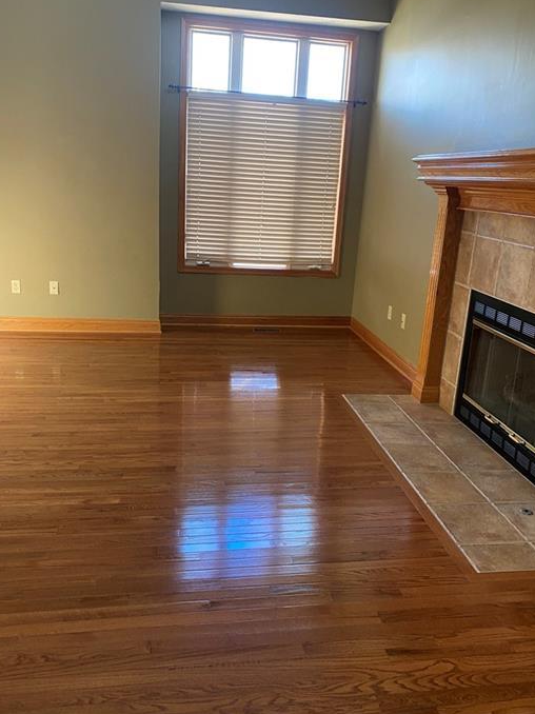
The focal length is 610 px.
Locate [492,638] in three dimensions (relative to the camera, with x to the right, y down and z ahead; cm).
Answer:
(75, 94, 206)

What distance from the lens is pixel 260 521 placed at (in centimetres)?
268

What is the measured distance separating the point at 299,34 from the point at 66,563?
4.63 m

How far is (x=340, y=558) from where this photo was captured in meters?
2.45

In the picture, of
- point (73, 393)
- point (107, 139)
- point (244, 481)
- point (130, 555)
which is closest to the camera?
point (130, 555)

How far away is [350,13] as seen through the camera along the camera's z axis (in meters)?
4.95

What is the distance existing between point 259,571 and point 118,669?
65 centimetres

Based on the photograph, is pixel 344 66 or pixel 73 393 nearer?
pixel 73 393

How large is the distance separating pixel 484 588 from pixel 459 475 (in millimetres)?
886

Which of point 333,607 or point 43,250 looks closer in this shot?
point 333,607

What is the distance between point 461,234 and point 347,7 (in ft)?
8.01

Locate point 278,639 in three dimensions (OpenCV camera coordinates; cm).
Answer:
(4, 92, 202)

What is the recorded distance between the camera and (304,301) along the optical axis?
19.2 feet

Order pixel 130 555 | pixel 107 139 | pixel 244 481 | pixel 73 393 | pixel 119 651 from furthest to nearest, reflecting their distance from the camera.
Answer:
pixel 107 139 > pixel 73 393 > pixel 244 481 > pixel 130 555 > pixel 119 651

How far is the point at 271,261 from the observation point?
5720 mm

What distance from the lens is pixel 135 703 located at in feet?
5.76

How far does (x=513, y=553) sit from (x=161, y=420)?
2.04 metres

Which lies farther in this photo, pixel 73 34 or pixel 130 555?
pixel 73 34

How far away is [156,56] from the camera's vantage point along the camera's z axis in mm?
4800

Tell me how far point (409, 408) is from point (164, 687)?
2.60m

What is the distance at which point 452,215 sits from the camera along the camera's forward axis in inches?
148

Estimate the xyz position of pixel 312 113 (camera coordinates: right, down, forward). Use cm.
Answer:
(40, -216, 539)

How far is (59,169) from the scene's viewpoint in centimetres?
492
